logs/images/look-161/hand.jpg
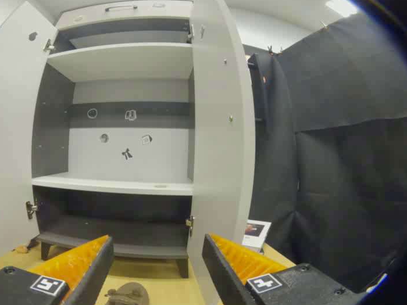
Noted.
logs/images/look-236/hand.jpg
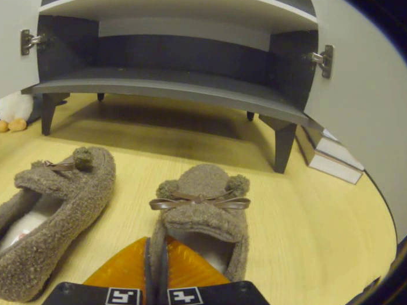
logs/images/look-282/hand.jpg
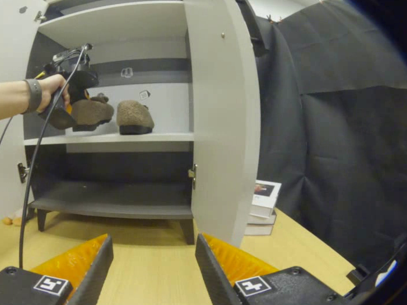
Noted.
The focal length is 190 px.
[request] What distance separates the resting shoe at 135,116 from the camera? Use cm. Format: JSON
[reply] {"estimate_cm": 36.0}
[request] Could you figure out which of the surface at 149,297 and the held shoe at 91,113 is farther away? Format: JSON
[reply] {"estimate": "held shoe at 91,113"}
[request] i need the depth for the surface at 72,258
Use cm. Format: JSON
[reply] {"estimate_cm": 7.8}
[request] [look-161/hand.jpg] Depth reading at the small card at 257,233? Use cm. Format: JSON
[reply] {"estimate_cm": 59.7}
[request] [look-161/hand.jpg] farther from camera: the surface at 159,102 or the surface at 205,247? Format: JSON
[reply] {"estimate": "surface at 159,102"}
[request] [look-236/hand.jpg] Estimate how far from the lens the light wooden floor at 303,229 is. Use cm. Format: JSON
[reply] {"estimate_cm": 22.0}
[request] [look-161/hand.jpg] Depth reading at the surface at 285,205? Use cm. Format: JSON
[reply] {"estimate_cm": 106.8}
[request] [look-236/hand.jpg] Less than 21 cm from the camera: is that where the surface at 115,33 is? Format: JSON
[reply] {"estimate": false}
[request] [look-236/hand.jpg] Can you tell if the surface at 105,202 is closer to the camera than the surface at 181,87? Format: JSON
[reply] {"estimate": true}
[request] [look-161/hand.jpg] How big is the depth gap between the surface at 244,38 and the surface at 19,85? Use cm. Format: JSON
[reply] {"estimate_cm": 88.0}
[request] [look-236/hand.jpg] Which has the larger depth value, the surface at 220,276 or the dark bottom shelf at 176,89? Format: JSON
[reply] {"estimate": "dark bottom shelf at 176,89"}
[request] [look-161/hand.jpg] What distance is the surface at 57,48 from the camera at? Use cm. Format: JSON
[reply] {"estimate_cm": 40.2}
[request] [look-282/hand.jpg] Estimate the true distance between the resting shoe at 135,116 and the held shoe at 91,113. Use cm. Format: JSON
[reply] {"estimate_cm": 11.3}
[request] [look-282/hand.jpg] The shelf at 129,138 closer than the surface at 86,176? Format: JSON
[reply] {"estimate": true}
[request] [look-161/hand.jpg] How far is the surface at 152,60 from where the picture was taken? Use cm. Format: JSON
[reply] {"estimate_cm": 53.0}
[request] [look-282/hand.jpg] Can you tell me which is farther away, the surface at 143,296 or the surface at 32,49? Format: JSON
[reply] {"estimate": "surface at 32,49"}
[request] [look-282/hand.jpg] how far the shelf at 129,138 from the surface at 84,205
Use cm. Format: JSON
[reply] {"estimate_cm": 23.5}
